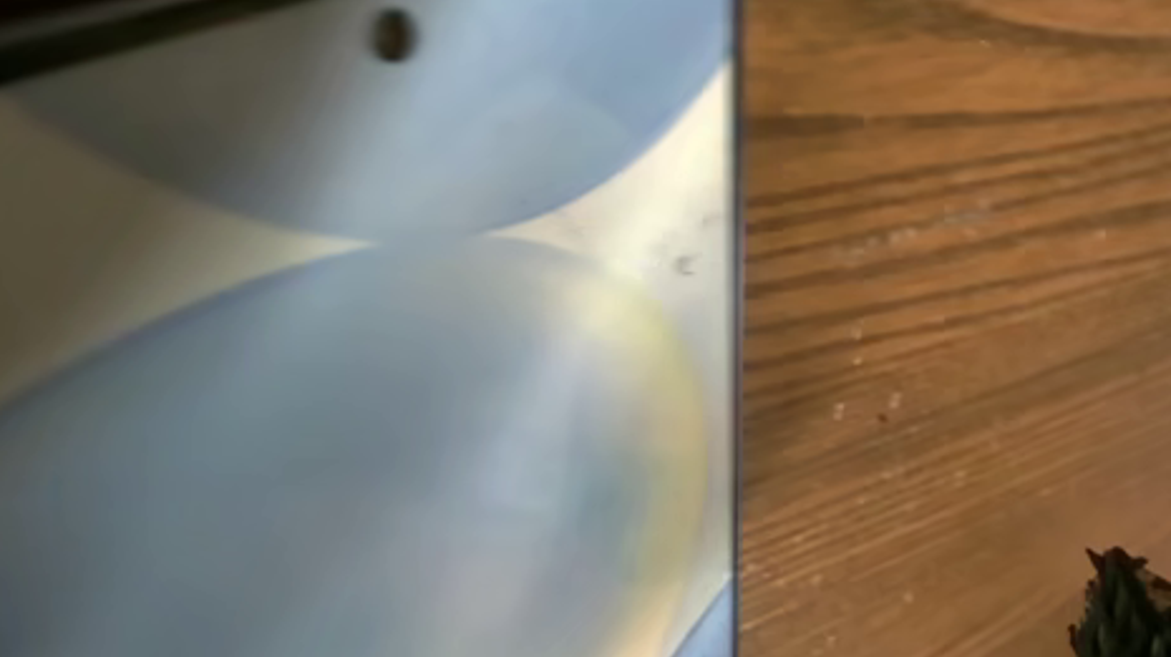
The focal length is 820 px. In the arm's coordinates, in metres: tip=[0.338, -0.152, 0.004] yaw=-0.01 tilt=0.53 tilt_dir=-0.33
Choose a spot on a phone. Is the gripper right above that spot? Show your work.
Phone: pixel (318, 192)
Going straight down, the gripper lands at: (627, 489)
Offset right in the image ≈ -0.026 m
Offset up in the image ≈ 0.050 m
Image right, in the arm's axes = (cos(yaw), sin(yaw)) = (cos(-0.01), sin(-0.01)) = (1.000, -0.010)
Image up, in the arm's axes = (-sin(yaw), cos(yaw)) = (0.010, 1.000)
Move = offset right · image right + offset up · image up = -0.026 · (1.000, -0.010) + 0.050 · (0.010, 1.000) = (-0.025, 0.050) m
Target = tip + move = (0.338, -0.152) + (-0.025, 0.050) = (0.313, -0.102) m
Distance to move = √((-0.025)² + 0.050²) = 0.056 m
Lined up (within 0.02 m)? 0.056 ≥ 0.02, so no
